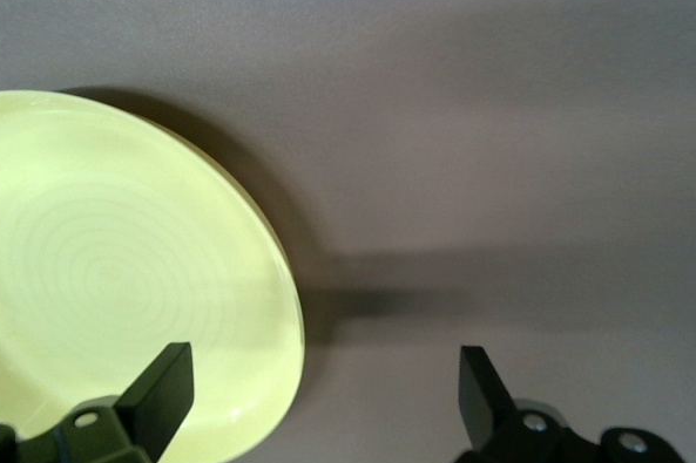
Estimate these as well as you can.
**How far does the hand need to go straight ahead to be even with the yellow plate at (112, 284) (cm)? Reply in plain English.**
Only counting the approach direction, the yellow plate at (112, 284) is forward of the fingertip plane by 3.8cm.

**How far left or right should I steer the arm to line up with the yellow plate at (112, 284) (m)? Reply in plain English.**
To be in line with the yellow plate at (112, 284), the fingertips should slide 0.099m left.

